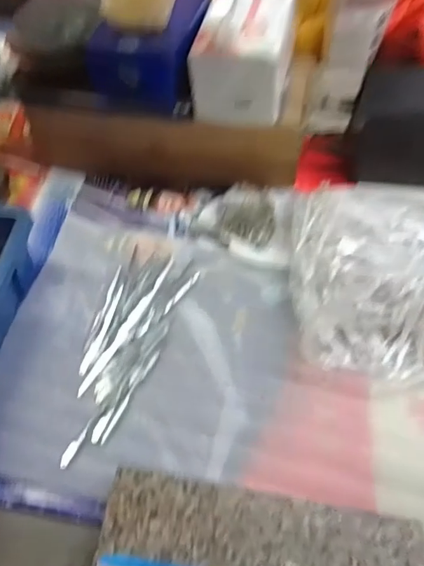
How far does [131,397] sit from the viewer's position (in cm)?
43.2

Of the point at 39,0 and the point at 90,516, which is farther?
the point at 39,0

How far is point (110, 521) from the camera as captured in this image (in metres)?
0.34

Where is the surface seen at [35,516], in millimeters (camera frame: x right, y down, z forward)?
(-145, 192, 364)

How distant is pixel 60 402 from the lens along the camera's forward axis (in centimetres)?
42.5

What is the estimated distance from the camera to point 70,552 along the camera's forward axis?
0.35m

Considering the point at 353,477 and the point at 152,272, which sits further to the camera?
the point at 152,272

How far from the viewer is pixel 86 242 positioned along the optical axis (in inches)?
21.92

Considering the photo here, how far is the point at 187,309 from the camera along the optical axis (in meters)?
0.50

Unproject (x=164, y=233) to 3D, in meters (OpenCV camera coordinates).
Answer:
(-0.060, -0.060, 0.570)

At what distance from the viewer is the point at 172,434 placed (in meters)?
0.41

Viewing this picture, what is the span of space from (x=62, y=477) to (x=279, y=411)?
198 mm

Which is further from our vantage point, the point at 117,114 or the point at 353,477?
the point at 117,114

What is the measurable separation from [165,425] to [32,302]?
202mm

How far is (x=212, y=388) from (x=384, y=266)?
0.642 ft

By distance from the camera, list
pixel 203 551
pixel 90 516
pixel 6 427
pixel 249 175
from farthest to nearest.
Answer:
pixel 249 175 → pixel 6 427 → pixel 90 516 → pixel 203 551

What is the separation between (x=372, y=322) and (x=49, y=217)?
15.42 inches

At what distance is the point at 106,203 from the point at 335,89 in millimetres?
425

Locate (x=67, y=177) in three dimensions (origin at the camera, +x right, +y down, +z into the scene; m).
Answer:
(-0.196, -0.141, 0.624)

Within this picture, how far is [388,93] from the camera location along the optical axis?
87.0 centimetres

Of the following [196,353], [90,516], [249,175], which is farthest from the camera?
[249,175]

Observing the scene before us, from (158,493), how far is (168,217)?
0.34 metres

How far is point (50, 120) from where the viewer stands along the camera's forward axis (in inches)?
23.16
